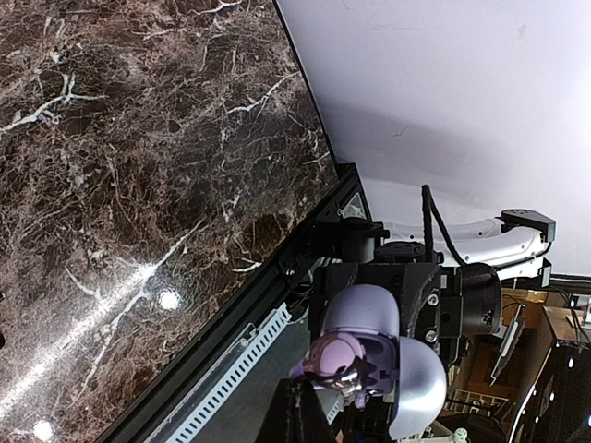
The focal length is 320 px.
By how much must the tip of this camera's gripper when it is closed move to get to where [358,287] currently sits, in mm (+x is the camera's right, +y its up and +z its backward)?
(24, 30, -20)

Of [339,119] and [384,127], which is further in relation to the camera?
[339,119]

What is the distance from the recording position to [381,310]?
10.3cm

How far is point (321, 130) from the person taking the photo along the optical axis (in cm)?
59.4

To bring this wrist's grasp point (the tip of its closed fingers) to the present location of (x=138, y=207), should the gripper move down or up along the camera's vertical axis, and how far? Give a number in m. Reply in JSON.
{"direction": "up", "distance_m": 0.071}

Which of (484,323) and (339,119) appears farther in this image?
(339,119)

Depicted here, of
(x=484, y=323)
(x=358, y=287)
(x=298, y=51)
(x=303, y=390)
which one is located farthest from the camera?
(x=298, y=51)

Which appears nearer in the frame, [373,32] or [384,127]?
[373,32]

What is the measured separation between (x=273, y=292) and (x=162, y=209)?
23.6 cm

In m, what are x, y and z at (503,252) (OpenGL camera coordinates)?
(0.266, -0.037, -0.327)

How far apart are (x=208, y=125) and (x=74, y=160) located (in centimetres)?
18.2

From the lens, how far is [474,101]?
17.98 inches

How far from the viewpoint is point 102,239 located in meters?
0.300

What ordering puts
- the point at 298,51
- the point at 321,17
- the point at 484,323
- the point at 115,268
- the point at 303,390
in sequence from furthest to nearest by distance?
the point at 298,51, the point at 321,17, the point at 115,268, the point at 484,323, the point at 303,390

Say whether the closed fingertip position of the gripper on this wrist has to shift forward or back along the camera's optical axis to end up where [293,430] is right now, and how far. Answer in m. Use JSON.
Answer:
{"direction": "back", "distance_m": 0.026}

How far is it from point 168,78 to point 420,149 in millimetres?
470

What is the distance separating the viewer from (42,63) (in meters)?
0.226

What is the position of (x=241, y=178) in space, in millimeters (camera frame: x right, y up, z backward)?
(-66, 62, -446)

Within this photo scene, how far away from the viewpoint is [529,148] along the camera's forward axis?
0.436 m

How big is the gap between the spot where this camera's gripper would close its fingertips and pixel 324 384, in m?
0.011

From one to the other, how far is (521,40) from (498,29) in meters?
0.042

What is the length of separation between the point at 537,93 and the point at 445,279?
43.7 centimetres

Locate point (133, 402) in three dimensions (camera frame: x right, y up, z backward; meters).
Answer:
(-0.192, -0.225, -0.319)

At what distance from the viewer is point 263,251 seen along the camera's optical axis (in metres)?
0.487

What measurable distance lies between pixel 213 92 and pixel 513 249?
44.2 centimetres

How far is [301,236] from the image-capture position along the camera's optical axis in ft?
1.791

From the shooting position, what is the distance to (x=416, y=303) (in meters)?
0.139
